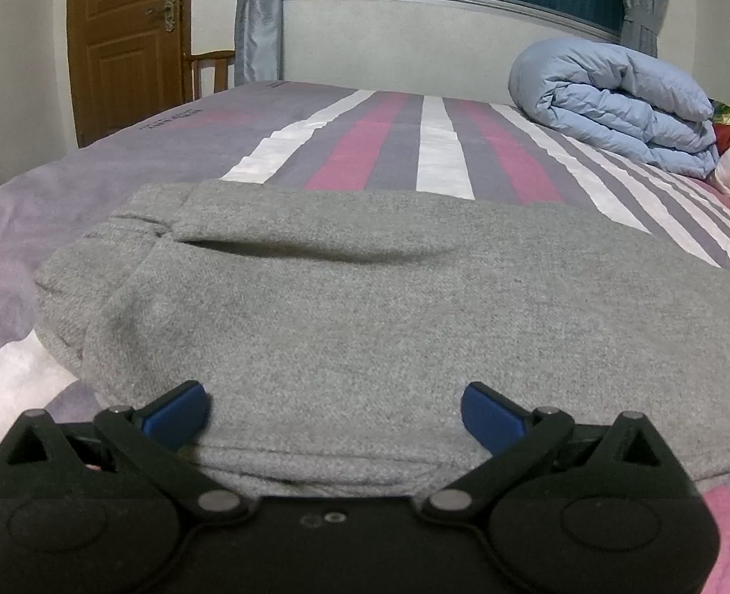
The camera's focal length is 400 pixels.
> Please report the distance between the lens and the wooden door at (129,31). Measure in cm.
Approximately 130.2 centimeters.
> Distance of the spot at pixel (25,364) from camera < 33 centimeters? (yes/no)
Yes.
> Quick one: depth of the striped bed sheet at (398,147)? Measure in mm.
Approximately 476 millimeters.
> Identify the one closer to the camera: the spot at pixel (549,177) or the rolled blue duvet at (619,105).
The spot at pixel (549,177).
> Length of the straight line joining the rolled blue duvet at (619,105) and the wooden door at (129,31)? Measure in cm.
Approximately 197.5 centimeters.
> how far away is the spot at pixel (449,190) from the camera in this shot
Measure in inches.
Approximately 14.0 inches.
